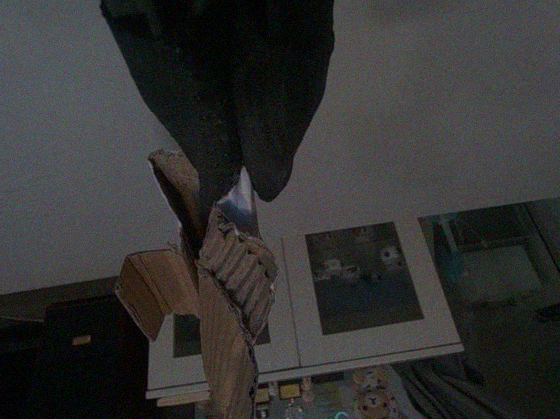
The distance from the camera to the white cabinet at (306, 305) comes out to 0.895m.
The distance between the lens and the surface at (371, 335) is 0.847m.
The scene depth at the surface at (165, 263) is 0.168m.
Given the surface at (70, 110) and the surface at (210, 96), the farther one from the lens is the surface at (70, 110).
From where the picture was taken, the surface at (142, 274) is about 0.177m away.
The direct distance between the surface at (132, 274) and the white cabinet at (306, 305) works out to 0.764m.
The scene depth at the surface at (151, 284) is 0.180m.
